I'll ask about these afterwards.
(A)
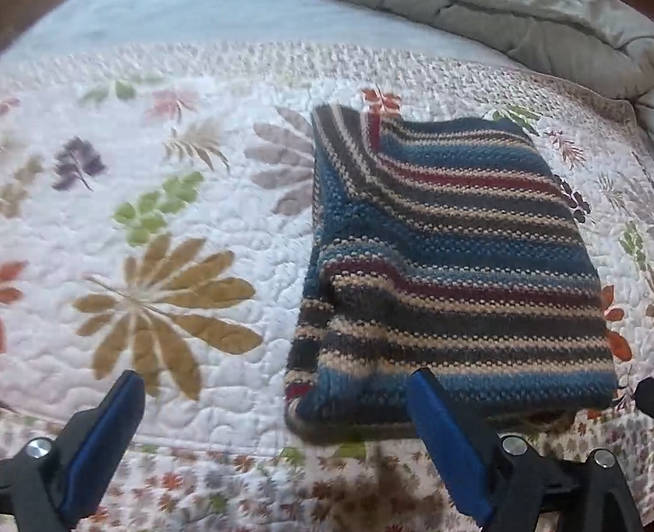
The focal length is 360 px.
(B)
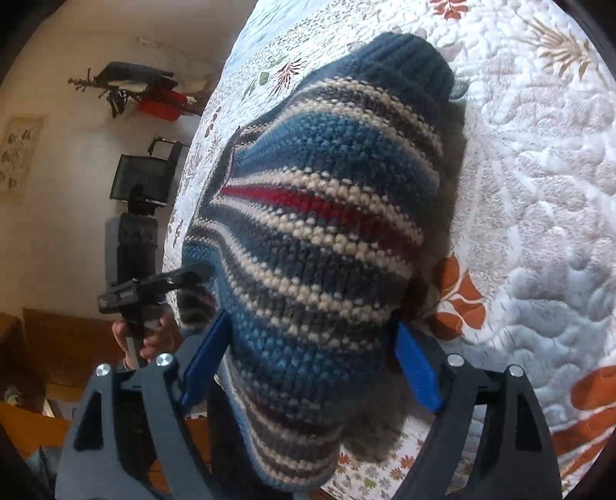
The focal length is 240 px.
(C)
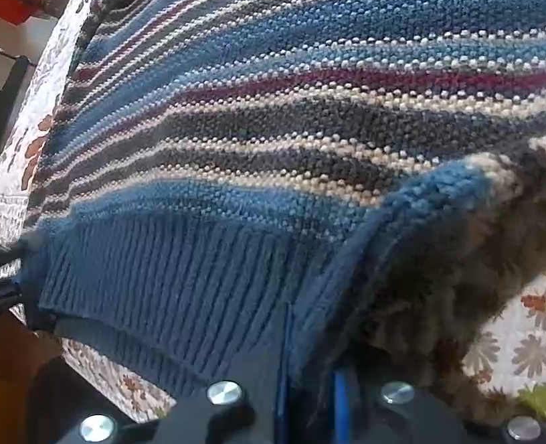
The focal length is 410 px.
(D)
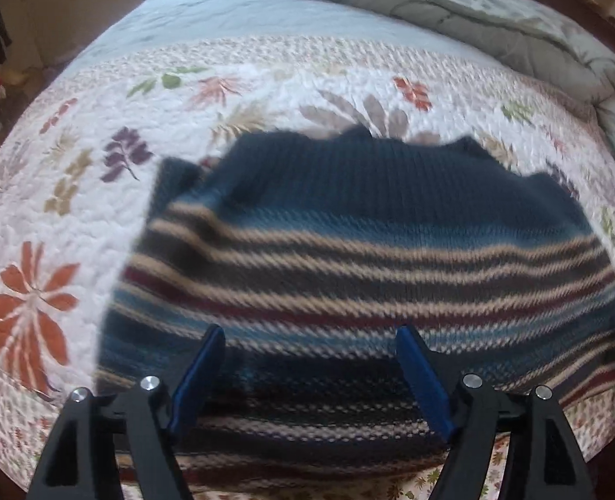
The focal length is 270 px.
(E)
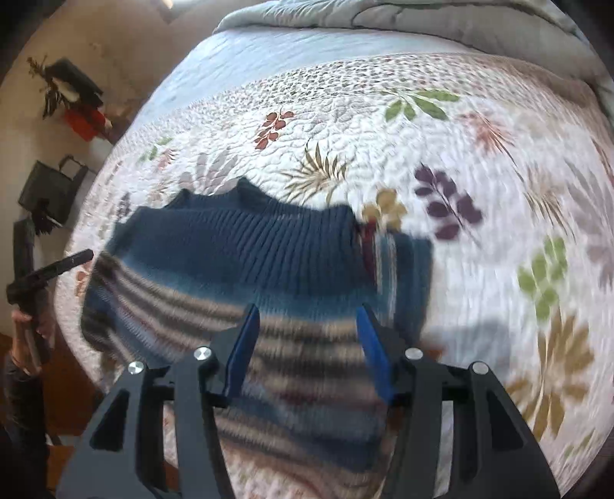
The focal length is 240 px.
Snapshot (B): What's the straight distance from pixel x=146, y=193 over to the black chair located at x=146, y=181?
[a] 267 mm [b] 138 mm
b
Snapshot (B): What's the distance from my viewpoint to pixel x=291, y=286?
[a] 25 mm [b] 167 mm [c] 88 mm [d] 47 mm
c
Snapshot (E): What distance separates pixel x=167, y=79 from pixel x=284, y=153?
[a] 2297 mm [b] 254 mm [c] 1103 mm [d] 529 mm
c
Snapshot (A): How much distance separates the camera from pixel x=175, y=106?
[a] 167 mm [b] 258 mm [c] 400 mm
c
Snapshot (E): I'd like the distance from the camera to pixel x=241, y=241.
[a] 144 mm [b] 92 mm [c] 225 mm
c
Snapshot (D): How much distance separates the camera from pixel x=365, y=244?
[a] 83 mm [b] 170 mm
b
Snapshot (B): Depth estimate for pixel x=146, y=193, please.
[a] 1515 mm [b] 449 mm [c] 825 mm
a
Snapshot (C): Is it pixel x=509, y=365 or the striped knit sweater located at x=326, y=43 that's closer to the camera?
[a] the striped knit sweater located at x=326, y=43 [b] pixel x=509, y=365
b
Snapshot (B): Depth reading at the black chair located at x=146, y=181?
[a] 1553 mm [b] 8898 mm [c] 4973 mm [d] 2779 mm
a
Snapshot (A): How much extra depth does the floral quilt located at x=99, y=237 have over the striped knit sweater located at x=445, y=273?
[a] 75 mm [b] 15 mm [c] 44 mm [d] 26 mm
c
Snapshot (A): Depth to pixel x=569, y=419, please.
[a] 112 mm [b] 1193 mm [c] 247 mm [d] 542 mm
c
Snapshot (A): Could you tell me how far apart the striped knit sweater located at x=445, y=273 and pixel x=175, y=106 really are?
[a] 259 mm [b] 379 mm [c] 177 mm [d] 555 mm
b
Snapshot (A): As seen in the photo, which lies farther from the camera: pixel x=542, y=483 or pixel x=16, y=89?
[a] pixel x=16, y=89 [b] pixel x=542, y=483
a
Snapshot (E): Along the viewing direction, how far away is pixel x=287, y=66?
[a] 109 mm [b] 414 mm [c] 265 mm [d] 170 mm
b
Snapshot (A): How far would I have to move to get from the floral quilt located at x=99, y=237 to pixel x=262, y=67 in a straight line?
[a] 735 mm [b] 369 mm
b
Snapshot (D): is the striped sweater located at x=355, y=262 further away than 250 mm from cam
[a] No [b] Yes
a
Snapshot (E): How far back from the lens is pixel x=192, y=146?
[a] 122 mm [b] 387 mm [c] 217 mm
b
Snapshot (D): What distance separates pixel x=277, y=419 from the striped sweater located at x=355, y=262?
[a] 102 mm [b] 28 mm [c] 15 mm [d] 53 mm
a
